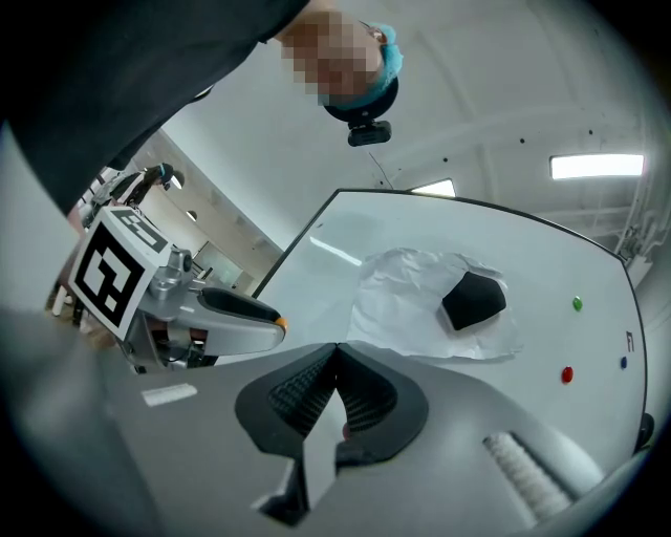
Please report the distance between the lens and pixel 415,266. 291 millimeters
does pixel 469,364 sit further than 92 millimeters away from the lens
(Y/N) Y
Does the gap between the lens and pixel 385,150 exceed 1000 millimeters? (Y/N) Y
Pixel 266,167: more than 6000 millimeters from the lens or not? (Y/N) N
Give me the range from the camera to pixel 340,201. 530 millimeters
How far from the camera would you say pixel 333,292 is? 323 millimeters
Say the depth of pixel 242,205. 2607 millimeters
